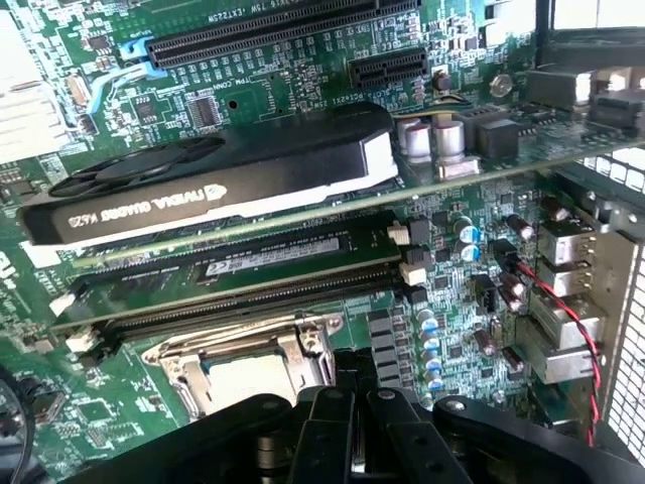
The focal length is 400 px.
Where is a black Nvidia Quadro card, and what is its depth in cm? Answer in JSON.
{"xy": [285, 163], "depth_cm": 8.5}
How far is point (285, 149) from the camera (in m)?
0.09
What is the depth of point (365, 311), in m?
0.19
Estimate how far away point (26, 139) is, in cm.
13.6
